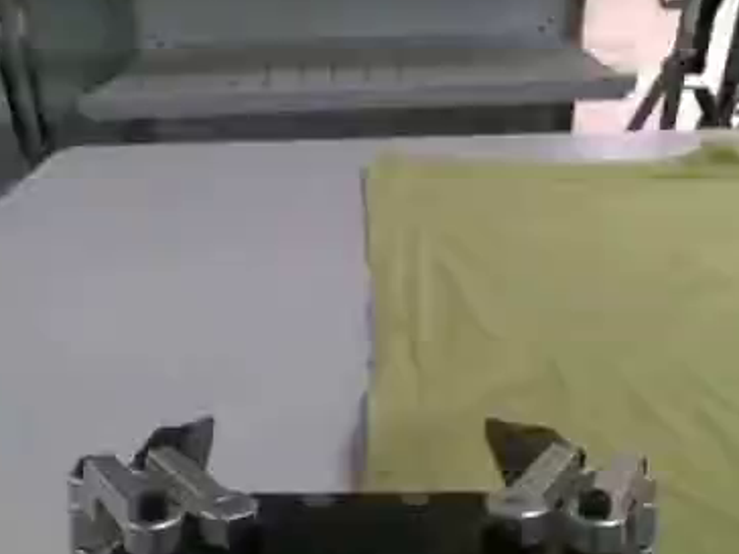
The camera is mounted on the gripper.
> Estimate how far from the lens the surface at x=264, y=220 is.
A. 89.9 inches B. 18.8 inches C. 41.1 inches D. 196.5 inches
B
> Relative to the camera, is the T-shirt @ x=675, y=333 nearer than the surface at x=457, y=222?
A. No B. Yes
B
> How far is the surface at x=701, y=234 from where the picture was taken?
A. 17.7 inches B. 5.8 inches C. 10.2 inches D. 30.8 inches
A
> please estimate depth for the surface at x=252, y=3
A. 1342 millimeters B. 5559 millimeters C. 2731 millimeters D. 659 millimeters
A
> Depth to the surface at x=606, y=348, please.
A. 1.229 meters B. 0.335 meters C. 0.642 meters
B
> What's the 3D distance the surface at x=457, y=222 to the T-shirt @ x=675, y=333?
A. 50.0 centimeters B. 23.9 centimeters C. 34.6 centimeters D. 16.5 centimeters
D
